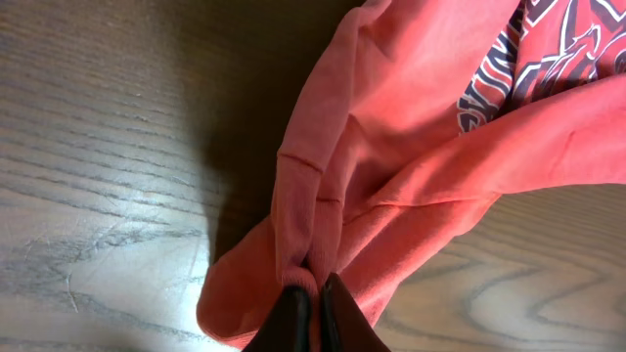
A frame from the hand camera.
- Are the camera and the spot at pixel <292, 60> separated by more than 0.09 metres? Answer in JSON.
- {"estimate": true}
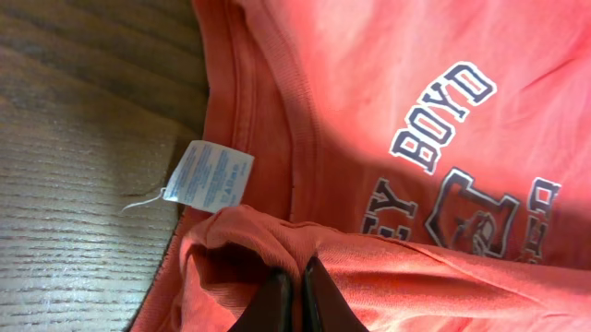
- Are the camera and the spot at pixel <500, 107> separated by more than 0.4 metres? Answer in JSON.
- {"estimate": false}
